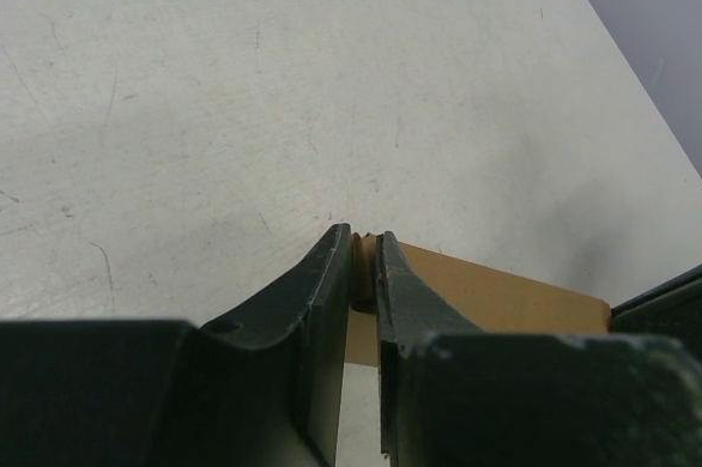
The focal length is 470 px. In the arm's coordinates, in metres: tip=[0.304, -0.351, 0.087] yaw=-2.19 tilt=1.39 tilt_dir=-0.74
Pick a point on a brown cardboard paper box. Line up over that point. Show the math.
Brown cardboard paper box: pixel (501, 301)
Where the gripper would land: (269, 293)
Offset right in the picture ≈ 0.064 m
Offset up in the picture ≈ -0.010 m
Picture right, in the arm's axes = (cos(yaw), sin(yaw)) = (cos(-2.19), sin(-2.19)) = (-0.580, -0.814)
Picture up, in the arm's axes = (-sin(yaw), cos(yaw)) = (0.814, -0.580)
Move = offset right × picture right + offset up × picture up = 0.064 × (-0.580, -0.814) + (-0.010) × (0.814, -0.580) = (-0.045, -0.046) m
New position = tip + move = (0.304, -0.351) + (-0.045, -0.046) = (0.259, -0.397) m
Distance to move = √((-0.045)² + (-0.046)²) = 0.064 m
Lined up before the move (within 0.02 m)? 0.064 ≥ 0.02, so no
